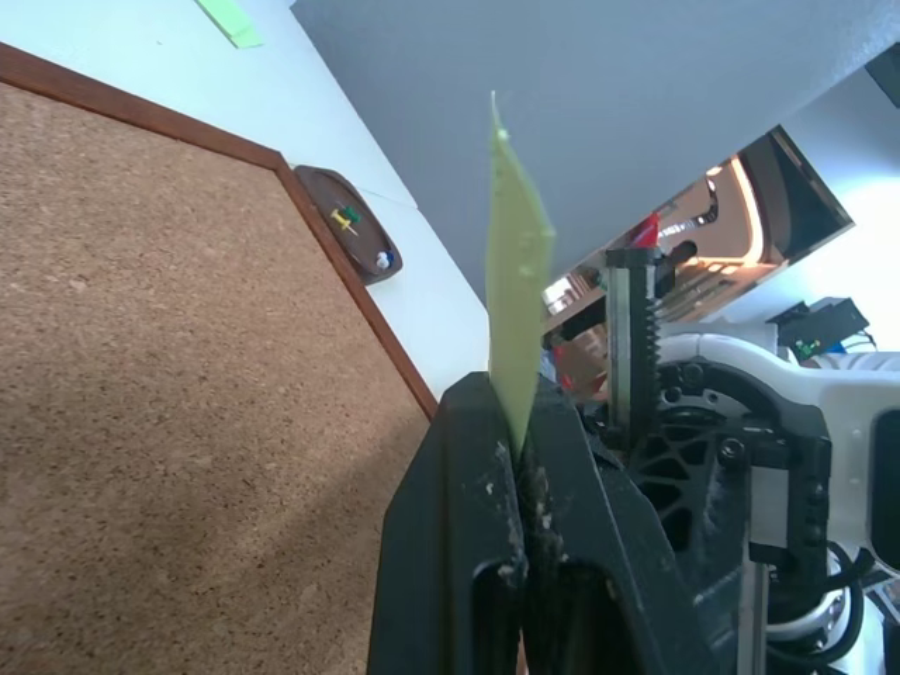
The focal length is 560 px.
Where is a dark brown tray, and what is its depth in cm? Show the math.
Position in the image: (355, 225)
Edges: (318, 168), (387, 277)
Size in the image = sqrt((387 - 318)**2 + (277 - 168)**2) = 129 px
Real size ~ 9.4 cm
Distance = focal length * real size / size in the image = 560 * 9.4 / 129 = 40.8 cm
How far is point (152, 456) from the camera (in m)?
0.15
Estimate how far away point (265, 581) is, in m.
0.15
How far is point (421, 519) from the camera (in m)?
0.06
